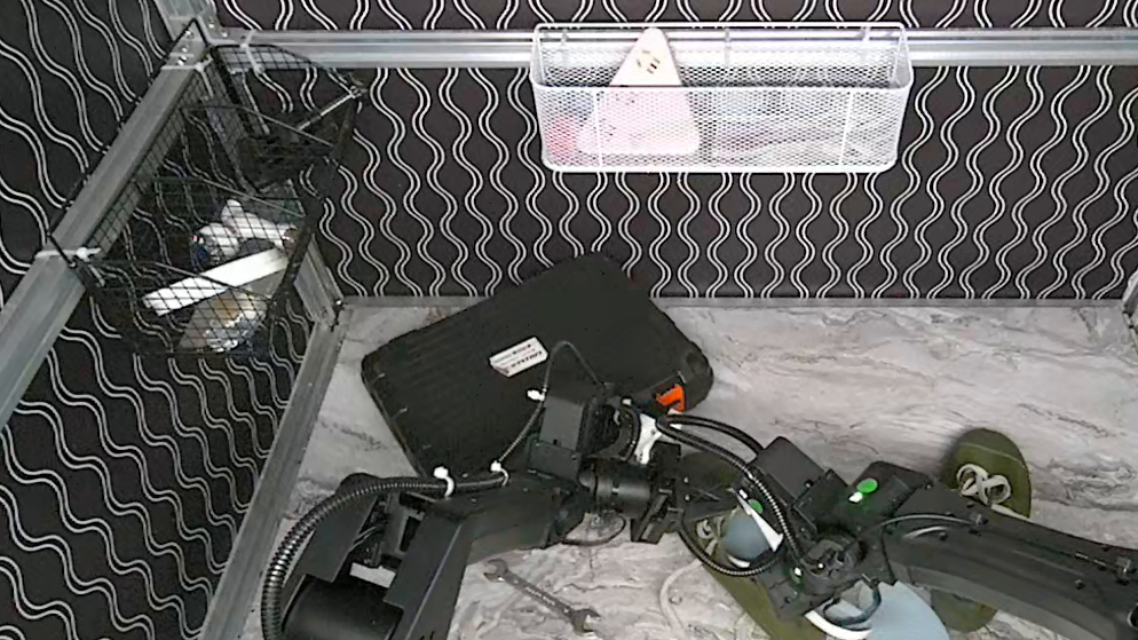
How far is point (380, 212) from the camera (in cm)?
115.6
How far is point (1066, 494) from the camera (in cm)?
103.3
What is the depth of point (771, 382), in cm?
115.0
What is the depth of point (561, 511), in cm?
75.3
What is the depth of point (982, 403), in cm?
112.2
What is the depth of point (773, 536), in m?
0.705
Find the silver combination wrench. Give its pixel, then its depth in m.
(579, 615), 0.927 m
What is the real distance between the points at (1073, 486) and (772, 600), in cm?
48.1
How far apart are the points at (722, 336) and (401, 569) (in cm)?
73.2
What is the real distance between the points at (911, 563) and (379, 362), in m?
0.737
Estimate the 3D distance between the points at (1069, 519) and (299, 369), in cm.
103.9
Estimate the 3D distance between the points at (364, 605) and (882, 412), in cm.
75.4
